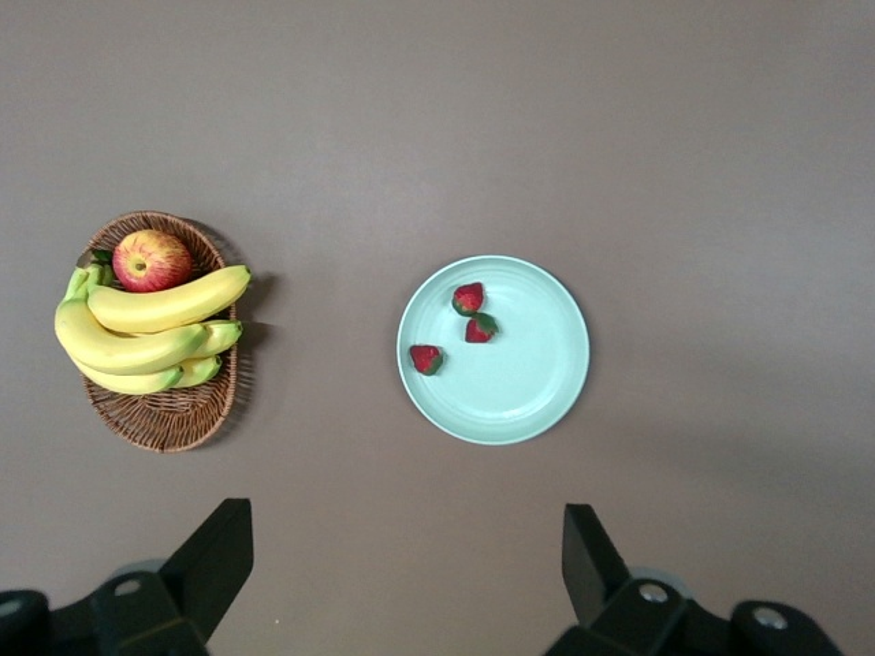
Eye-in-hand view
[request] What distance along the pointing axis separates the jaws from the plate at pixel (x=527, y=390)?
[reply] 40.7 cm in the pointing direction.
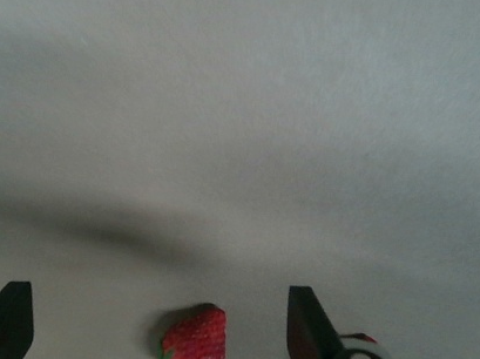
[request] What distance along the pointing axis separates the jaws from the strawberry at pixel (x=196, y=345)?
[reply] 4.3 cm in the pointing direction.
